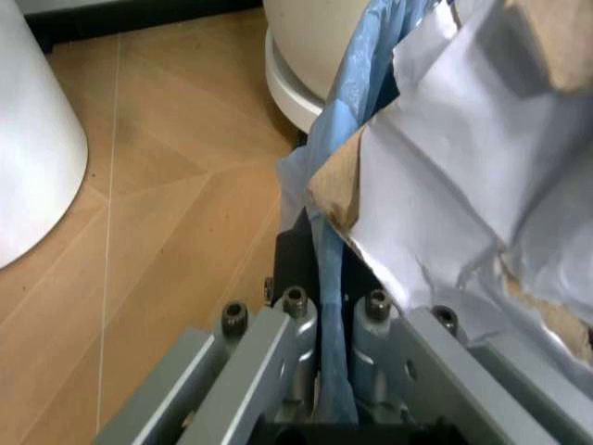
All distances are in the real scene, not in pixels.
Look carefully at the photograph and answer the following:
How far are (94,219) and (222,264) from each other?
10.29 inches

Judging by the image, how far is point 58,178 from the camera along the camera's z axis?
0.541 metres

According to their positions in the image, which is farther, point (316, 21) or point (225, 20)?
point (225, 20)

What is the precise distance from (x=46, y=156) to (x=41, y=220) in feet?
0.285

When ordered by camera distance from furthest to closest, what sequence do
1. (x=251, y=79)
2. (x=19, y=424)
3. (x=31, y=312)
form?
(x=251, y=79) > (x=31, y=312) > (x=19, y=424)

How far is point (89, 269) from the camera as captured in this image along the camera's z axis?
0.525 meters

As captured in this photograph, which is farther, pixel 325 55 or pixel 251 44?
pixel 251 44

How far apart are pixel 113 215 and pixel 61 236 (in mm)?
91

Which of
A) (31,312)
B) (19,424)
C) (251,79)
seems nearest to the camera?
(19,424)

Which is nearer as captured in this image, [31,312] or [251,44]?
[31,312]

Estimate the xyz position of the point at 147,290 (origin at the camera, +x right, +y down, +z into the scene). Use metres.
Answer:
(-0.248, 0.087, 0.512)

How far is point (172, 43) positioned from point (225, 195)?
1.399 ft

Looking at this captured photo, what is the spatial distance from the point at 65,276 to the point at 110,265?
0.074 m

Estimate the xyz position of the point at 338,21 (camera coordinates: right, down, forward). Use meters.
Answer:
(0.064, -0.212, 0.426)

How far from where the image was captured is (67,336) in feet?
1.560

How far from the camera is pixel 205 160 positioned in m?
0.636

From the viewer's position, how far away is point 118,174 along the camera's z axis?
2.017 feet

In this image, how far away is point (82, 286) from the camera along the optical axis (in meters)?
0.512

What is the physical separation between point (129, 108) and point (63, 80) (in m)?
0.194

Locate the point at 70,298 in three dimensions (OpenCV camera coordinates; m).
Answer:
(-0.373, 0.097, 0.502)

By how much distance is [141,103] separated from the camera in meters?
0.707

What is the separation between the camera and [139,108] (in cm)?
69.8

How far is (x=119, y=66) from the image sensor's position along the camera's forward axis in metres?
0.763
